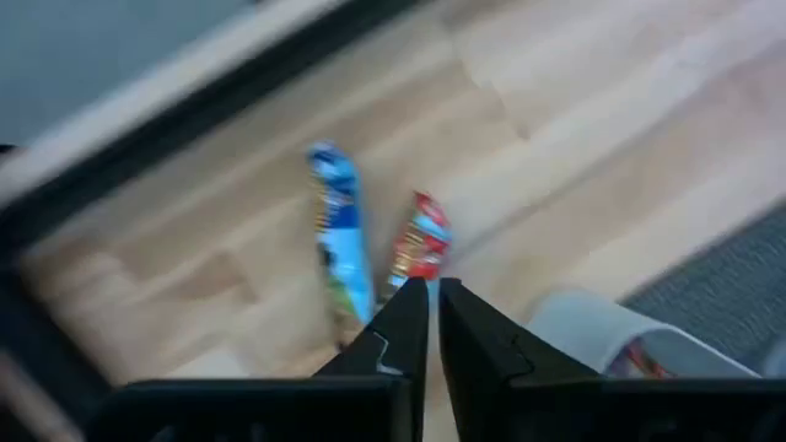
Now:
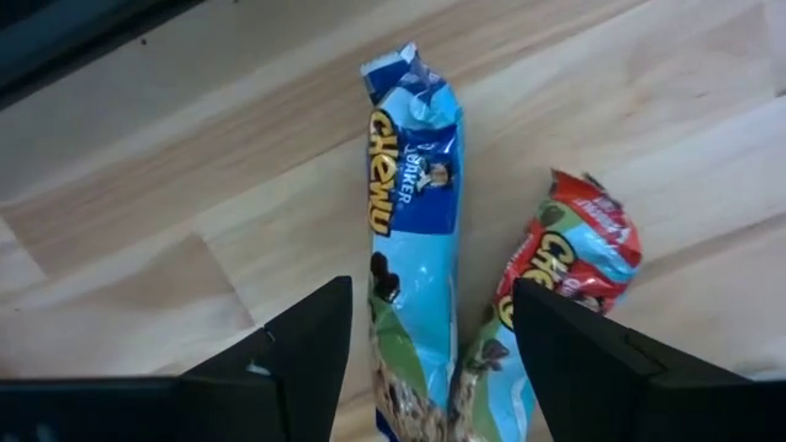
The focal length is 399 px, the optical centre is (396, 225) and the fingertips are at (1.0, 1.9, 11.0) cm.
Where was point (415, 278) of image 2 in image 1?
[343, 253]
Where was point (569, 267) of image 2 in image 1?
[423, 239]
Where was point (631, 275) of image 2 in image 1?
[449, 237]
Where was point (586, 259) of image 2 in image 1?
[430, 233]
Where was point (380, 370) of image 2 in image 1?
[331, 308]
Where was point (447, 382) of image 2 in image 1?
[366, 307]
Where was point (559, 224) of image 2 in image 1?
[416, 218]
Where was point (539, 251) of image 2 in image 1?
[408, 233]
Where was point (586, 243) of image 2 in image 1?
[429, 226]
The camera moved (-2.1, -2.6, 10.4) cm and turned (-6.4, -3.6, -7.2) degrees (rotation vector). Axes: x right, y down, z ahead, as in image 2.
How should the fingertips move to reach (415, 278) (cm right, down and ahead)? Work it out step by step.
Match in image 1: (343, 253)
Lens distortion: small
Without the rotation = (343, 253) rotated by (6.4, 3.6, 7.2) degrees = (368, 203)
Parallax in y = 203 - 278 = -75 px
Pixels from centre = 203 - 225 = -22 px
Depth = (focal length · move down - pixels from centre · move ahead) / parallax = (399 · (-2.6) - (-22) · 10.4) / (-75) = (-1037.4 - (-228.8)) / (-75) = -808.6 / (-75) = 10.8 cm
Right of the camera = (x - centre x) · depth / focal length = (415 - 396) · 10.8 / 399 = 0.5 cm
Down from the camera = (y - centre y) · depth / focal length = (278 - 225) · 10.8 / 399 = 1.4 cm
Offset = (right, down, depth) - fingertips = (0.5, 1.4, 10.8) - (1.0, 1.9, 11.0) = (-0.5, -0.5, -0.2) cm
Between the fingers? yes
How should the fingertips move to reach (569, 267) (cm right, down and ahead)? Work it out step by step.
Match in image 1: (423, 239)
Lens distortion: small
Without the rotation = (423, 239) rotated by (6.4, 3.6, 7.2) degrees = (449, 199)
Parallax in x = 449 - 569 = -120 px
Pixels from centre = 449 - 396 = 53 px
Depth = (focal length · move right - pixels from centre · move ahead) / parallax = (399 · (-2.1) - 53 · 10.4) / (-120) = (-837.9 - 551.2) / (-120) = -1389.1 / (-120) = 11.6 cm
Right of the camera = (x - centre x) · depth / focal length = (569 - 396) · 11.6 / 399 = 5.0 cm
Down from the camera = (y - centre y) · depth / focal length = (267 - 225) · 11.6 / 399 = 1.2 cm
Offset = (right, down, depth) - fingertips = (5.0, 1.2, 11.6) - (1.0, 1.9, 11.0) = (4.0, -0.7, 0.6) cm
Between the fingers? maybe
